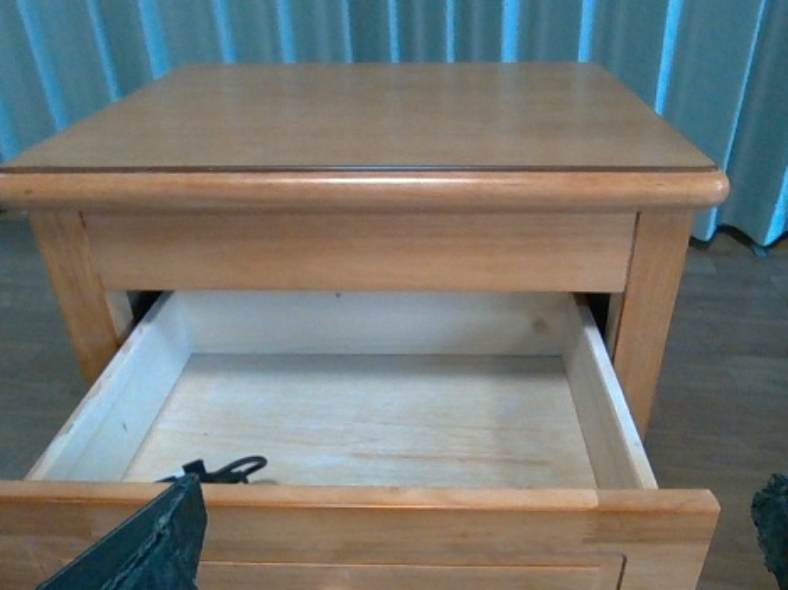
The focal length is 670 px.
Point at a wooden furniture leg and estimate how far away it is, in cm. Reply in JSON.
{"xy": [640, 311], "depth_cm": 48.0}
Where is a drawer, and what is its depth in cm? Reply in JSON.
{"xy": [517, 567], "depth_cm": 32.7}
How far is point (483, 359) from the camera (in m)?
0.587
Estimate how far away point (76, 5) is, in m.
1.377
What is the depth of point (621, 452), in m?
0.398
